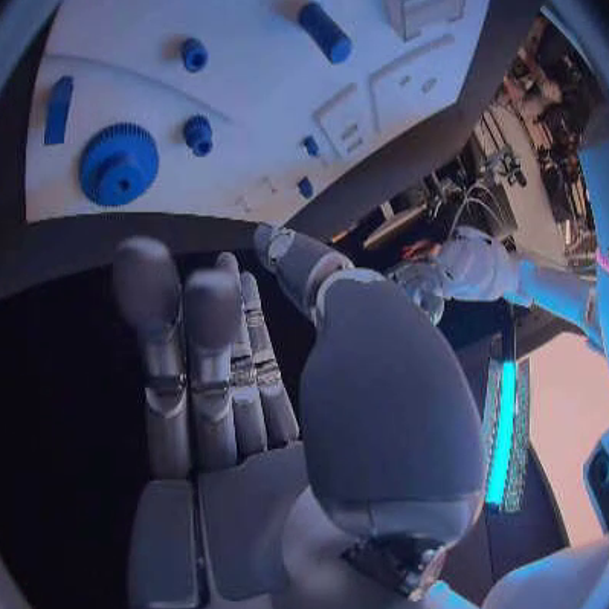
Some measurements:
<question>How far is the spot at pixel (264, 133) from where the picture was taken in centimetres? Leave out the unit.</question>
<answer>17.6</answer>
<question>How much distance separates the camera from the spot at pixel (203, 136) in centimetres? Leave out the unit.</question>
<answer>12.1</answer>
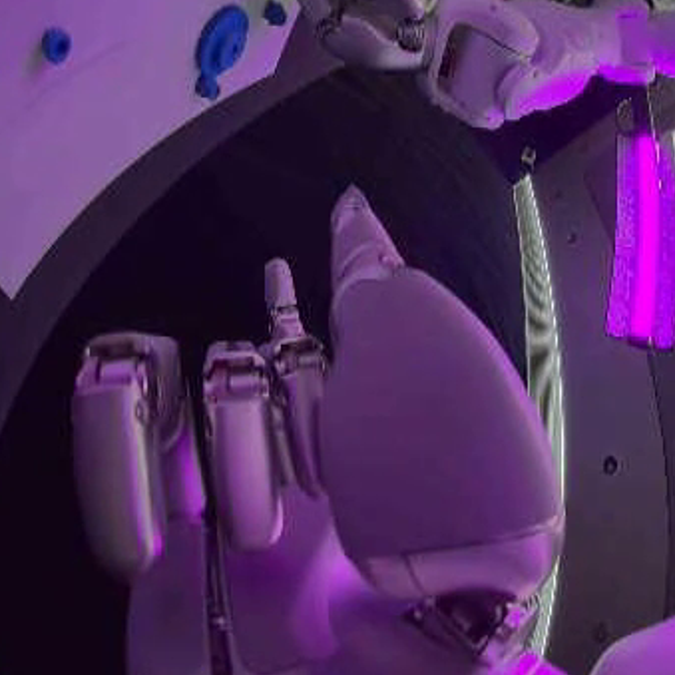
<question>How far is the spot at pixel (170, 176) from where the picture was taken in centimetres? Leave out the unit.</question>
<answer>28.3</answer>
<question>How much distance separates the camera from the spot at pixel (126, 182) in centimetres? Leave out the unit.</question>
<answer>20.7</answer>
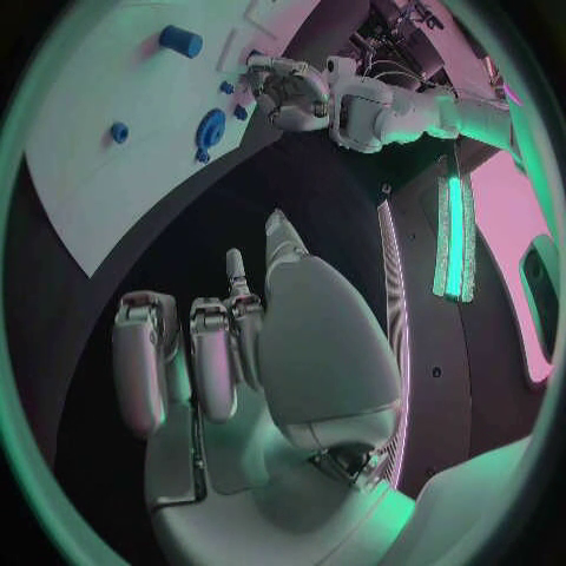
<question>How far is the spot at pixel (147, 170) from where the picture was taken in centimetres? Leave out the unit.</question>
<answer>14.1</answer>
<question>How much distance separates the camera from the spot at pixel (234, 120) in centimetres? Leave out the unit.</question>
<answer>24.9</answer>
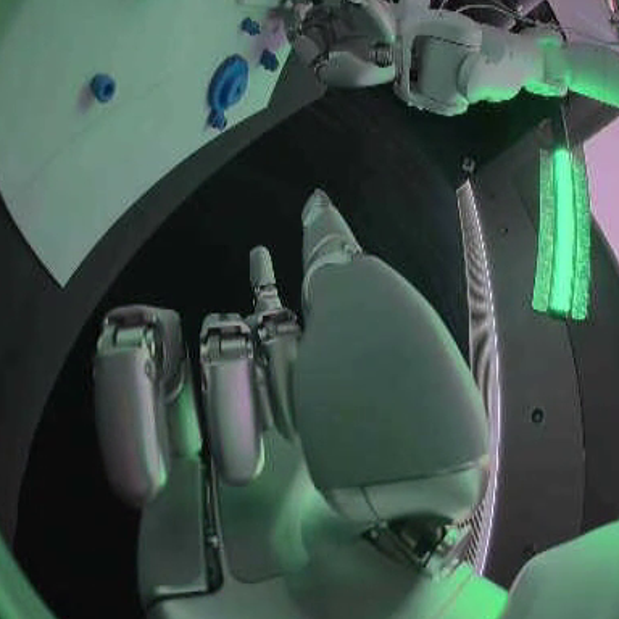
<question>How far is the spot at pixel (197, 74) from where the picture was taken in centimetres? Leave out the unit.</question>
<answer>14.8</answer>
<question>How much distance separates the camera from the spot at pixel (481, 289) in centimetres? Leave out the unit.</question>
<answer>150.2</answer>
